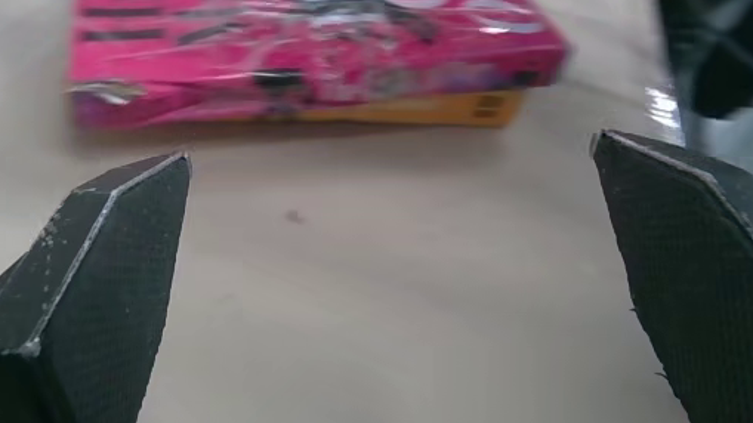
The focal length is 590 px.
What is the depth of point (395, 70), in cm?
26.1
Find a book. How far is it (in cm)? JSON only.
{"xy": [309, 0], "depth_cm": 29.0}
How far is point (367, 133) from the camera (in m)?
0.30
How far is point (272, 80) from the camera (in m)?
0.25
